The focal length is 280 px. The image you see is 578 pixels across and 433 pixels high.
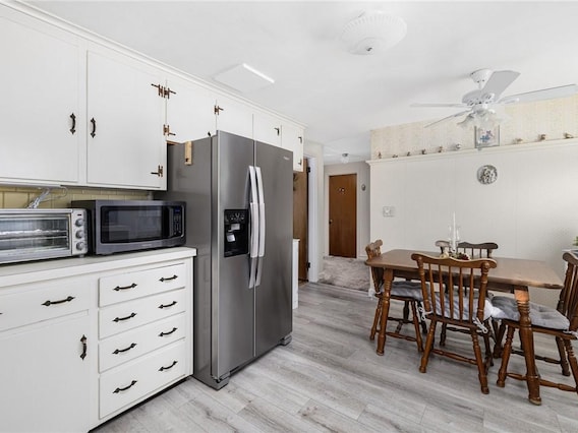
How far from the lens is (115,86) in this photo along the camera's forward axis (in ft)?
6.76

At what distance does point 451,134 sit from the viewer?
370cm

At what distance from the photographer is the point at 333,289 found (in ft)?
15.0

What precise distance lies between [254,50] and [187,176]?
3.58 feet

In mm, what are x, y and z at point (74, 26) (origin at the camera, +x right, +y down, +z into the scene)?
(-1390, -1231, 1845)

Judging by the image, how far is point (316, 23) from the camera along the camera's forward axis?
1829mm

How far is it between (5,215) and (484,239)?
4.42 metres

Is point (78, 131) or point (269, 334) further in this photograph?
point (269, 334)

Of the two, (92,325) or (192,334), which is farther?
(192,334)

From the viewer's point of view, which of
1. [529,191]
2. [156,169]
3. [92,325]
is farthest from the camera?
[529,191]

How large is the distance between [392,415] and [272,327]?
3.59 ft

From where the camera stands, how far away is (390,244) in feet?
13.9

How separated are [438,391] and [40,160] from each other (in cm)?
303

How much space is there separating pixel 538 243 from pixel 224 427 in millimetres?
3661

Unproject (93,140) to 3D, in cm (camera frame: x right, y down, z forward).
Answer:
(-135, -52, 196)

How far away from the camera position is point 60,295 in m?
1.47

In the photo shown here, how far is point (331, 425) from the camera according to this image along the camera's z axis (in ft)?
5.48

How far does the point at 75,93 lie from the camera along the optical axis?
1874 mm

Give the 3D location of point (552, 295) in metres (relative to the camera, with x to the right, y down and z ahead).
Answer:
(2.94, 0.88, 3.10)

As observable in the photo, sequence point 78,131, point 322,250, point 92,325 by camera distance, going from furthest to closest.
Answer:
point 322,250
point 78,131
point 92,325

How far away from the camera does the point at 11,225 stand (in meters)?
1.55

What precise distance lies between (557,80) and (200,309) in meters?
3.76

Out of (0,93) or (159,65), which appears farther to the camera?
(159,65)
